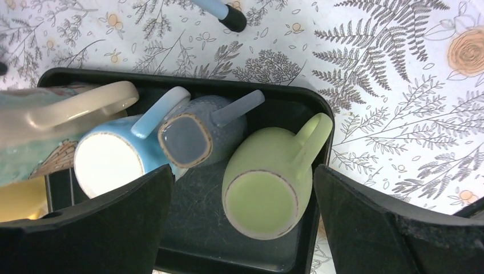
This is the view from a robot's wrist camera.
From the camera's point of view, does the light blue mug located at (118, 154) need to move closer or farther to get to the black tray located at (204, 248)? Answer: farther
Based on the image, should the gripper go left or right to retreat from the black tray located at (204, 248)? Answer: right
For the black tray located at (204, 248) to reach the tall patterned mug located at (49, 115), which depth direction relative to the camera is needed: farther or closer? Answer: closer
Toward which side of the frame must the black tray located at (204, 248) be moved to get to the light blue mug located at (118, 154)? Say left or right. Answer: left
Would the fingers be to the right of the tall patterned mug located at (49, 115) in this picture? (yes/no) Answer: yes
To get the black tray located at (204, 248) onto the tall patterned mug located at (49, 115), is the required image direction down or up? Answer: up
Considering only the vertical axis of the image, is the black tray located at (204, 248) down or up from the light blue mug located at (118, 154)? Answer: down
